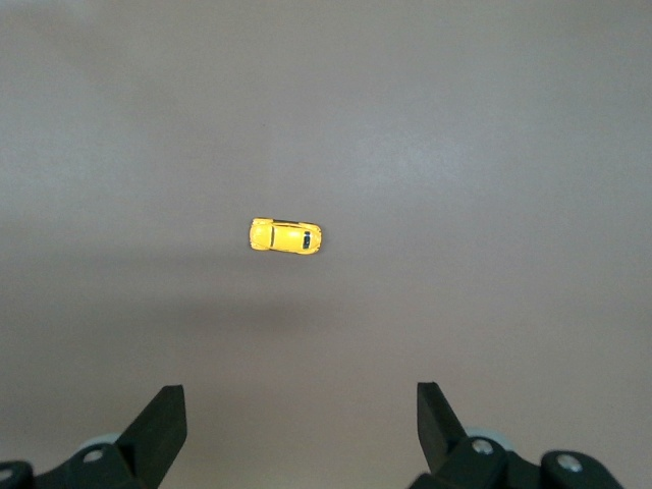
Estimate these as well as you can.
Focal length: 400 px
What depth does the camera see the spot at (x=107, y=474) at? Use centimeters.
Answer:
Approximately 9.7 centimeters.
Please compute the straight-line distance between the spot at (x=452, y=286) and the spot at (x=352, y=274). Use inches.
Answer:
I'd say 6.0 inches.
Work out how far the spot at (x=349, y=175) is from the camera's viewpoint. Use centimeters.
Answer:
It's about 58.5 centimeters away.
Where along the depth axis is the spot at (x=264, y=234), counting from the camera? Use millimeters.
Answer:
I'd say 568 millimeters.
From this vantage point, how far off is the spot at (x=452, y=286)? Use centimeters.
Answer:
About 60.1 centimeters from the camera.
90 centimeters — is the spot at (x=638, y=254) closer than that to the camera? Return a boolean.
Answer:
True
